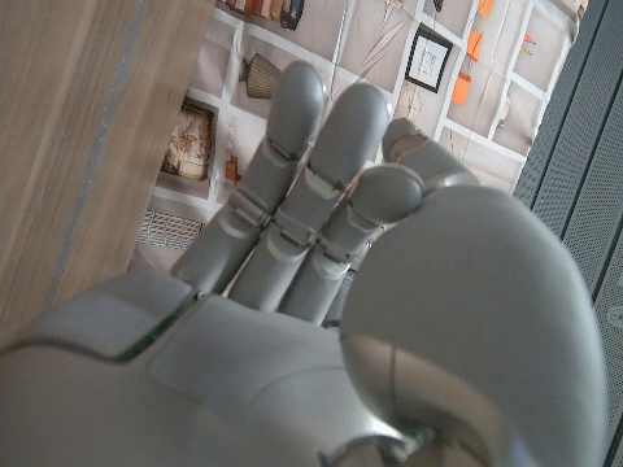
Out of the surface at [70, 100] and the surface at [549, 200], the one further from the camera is the surface at [549, 200].
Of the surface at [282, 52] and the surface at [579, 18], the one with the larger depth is the surface at [579, 18].
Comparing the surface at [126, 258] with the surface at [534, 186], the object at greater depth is the surface at [534, 186].
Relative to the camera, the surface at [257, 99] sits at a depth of 61.6 cm.
